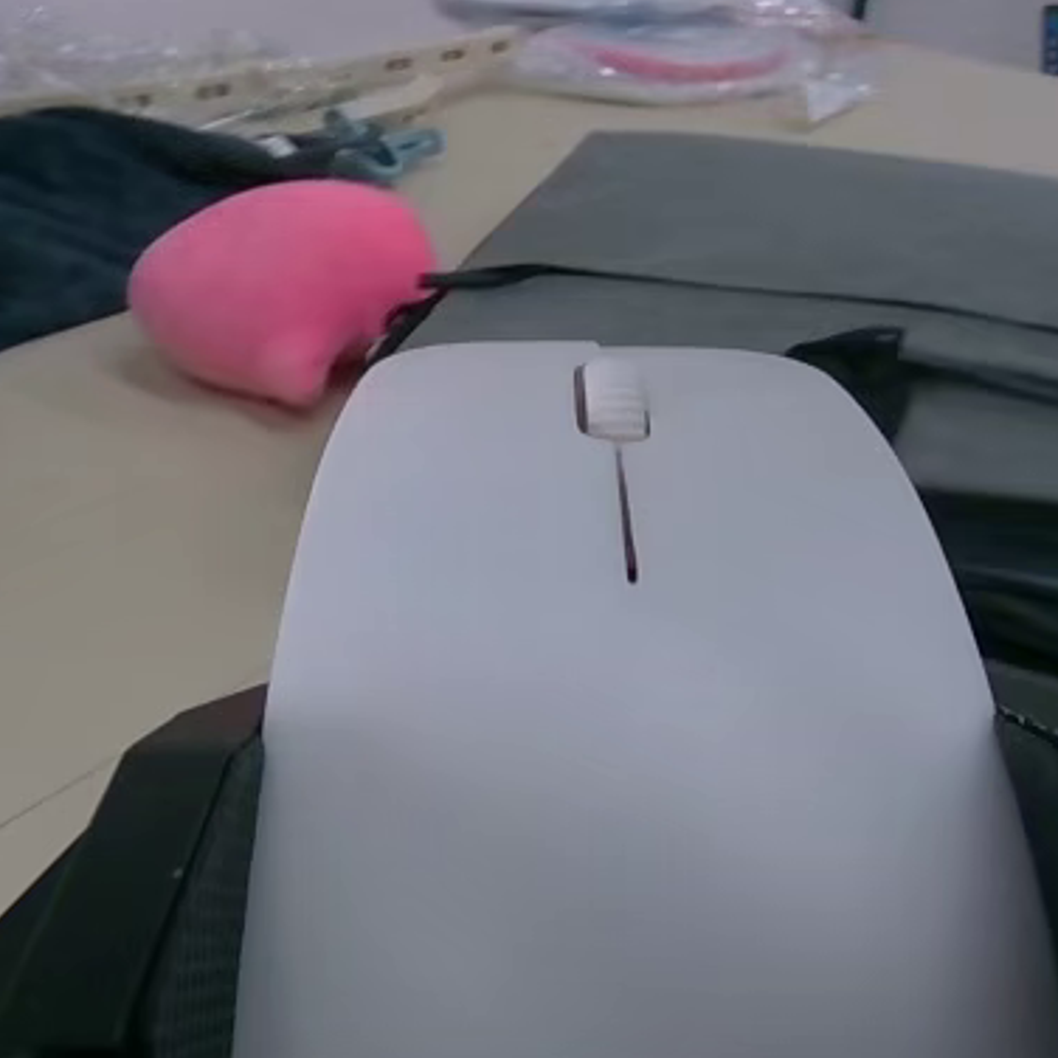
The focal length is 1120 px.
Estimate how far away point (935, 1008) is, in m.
0.071
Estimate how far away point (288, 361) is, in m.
0.347
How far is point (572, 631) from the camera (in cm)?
8.4
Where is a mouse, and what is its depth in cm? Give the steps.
Position in the image: (645, 972)
Endpoints: (260, 816), (1017, 816)
Size in pixels = 1017 - 260 = 757 px
Physical size ~ 5.3 cm
Distance from the camera = focal length * physical size / size in pixels = 1120 * 5.3 / 757 = 7.8 cm
